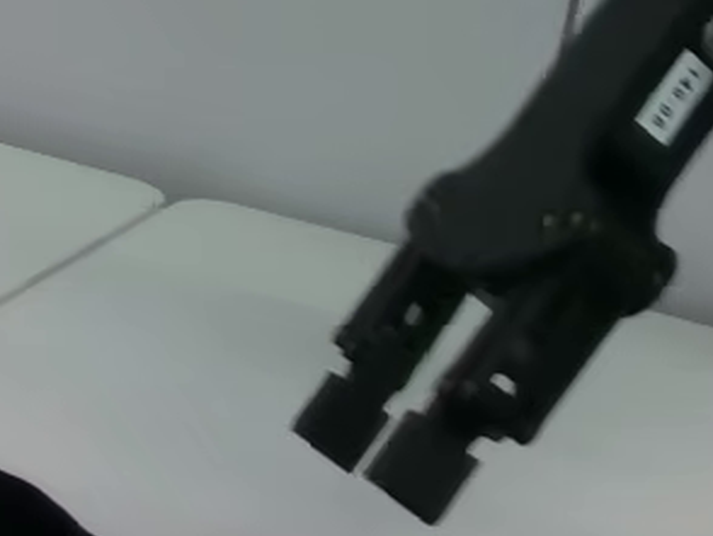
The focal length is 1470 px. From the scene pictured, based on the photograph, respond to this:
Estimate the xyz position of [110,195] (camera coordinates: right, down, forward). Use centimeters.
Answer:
(-13.3, -3.9, 79.3)

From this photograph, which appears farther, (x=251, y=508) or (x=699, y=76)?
(x=251, y=508)

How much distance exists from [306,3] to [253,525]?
35.8cm

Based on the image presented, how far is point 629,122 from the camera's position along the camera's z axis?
38.5 cm

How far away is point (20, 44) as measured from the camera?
2.727ft

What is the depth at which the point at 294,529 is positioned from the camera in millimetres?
509

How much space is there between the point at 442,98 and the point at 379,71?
0.036 meters

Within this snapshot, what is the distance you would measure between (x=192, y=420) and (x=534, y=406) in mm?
217

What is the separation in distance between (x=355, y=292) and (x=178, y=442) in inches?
7.69

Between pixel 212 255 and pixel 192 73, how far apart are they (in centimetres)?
12.6

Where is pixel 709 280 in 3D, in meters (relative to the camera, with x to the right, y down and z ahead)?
(0.178, 0.005, 0.778)

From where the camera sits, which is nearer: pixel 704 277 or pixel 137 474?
pixel 137 474

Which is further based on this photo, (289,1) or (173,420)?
(289,1)

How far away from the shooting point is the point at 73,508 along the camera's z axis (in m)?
0.495

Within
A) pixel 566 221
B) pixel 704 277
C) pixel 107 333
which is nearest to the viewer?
pixel 566 221

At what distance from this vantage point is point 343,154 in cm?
80.6

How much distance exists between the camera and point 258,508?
518 mm

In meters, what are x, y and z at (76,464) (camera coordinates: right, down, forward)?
(-0.099, 0.070, 0.523)

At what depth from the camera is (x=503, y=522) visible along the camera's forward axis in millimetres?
542

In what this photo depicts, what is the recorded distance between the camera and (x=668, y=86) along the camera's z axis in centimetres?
38.8

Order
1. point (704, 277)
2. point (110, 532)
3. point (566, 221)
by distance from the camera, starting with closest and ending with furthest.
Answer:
1. point (566, 221)
2. point (110, 532)
3. point (704, 277)

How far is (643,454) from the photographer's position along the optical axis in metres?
0.618

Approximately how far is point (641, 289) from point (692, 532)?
0.207 m
